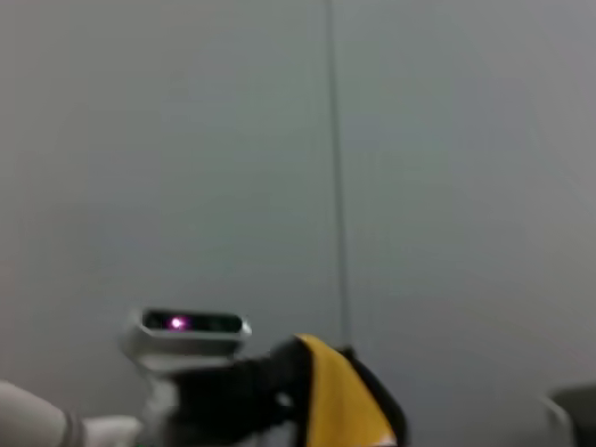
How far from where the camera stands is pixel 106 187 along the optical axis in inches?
28.23

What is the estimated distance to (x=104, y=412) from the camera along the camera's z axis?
767 millimetres

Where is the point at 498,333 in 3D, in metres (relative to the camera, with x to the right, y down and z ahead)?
(0.243, 0.133, 0.836)

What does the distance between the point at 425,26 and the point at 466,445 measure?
49.9cm

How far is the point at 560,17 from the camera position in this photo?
30.21 inches

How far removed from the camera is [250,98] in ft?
2.36

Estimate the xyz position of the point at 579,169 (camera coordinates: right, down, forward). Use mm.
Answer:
(332, -64, 811)

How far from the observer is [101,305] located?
73.9 cm

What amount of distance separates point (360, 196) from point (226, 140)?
0.16 m

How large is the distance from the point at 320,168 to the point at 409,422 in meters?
0.33

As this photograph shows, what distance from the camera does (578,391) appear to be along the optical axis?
644 millimetres

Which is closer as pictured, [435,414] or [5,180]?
[5,180]

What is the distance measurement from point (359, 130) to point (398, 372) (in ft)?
0.95

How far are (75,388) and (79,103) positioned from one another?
11.93 inches

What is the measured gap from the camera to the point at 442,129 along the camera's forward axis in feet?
2.52

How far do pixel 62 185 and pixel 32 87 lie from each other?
10.0 cm

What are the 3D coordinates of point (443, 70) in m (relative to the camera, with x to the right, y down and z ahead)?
(0.160, -0.169, 0.753)

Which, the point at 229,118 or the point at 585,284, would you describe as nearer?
the point at 229,118

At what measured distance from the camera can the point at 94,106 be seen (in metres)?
0.70

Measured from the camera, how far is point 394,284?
0.80 m

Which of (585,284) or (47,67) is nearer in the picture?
(47,67)
